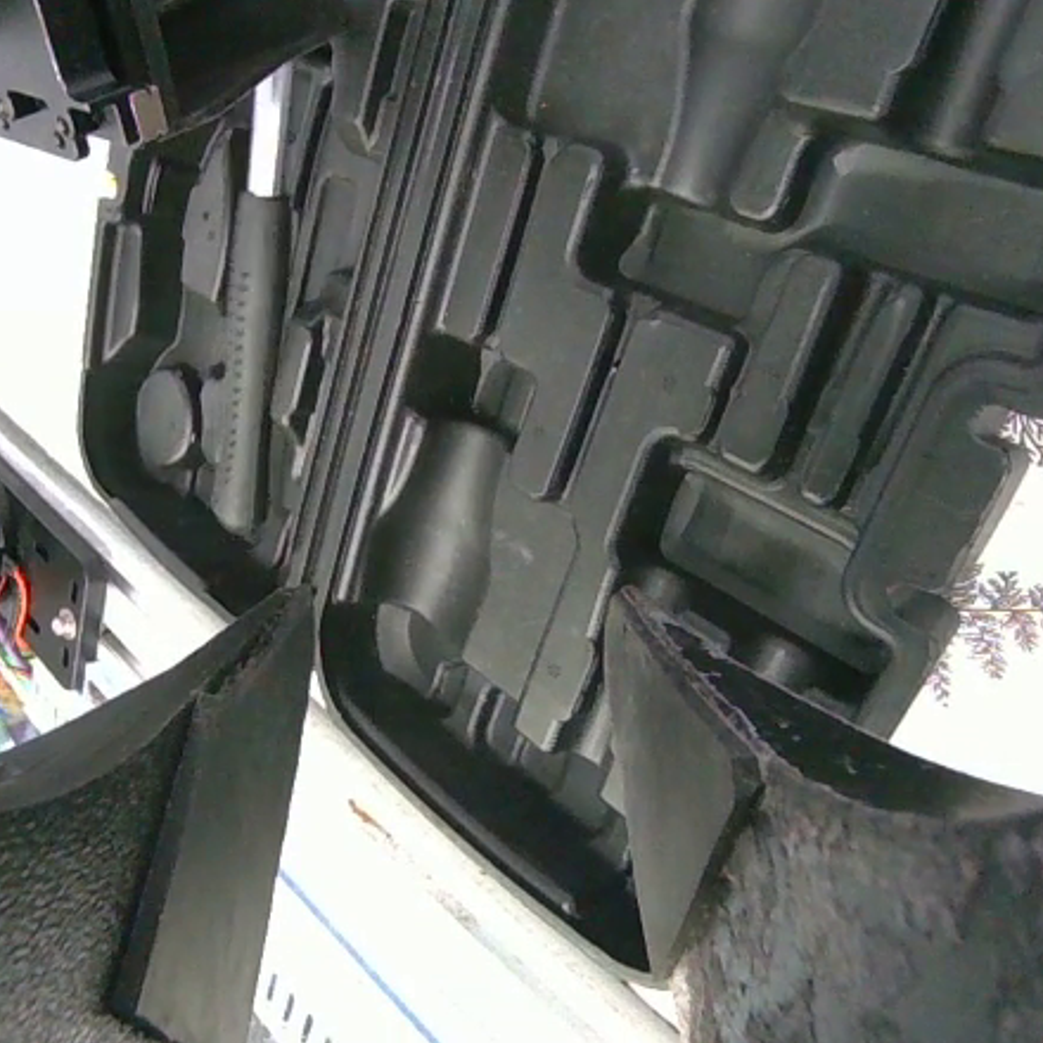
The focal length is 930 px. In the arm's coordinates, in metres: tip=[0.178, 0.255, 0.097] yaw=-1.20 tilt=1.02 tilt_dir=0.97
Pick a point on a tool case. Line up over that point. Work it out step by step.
Tool case: at (707, 221)
Spot straight below the gripper: (688, 554)
Error right in the picture ~ 0.002 m
Error up in the picture ~ 0.071 m
Picture right, in the arm's axes = (cos(yaw), sin(yaw)) = (cos(-1.20), sin(-1.20)) = (0.362, -0.932)
Picture up, in the arm's axes = (-sin(yaw), cos(yaw)) = (0.932, 0.362)
Move = error right * picture right + error up * picture up = 0.002 * (0.362, -0.932) + 0.071 * (0.932, 0.362) = (0.067, 0.024) m
Goal = tip + move = (0.178, 0.255) + (0.067, 0.024) = (0.245, 0.279) m
Length of the move = sqrt(0.067**2 + 0.024**2) = 0.071 m
Lined up before moving (within 0.02 m)? 0.071 >= 0.02, so no
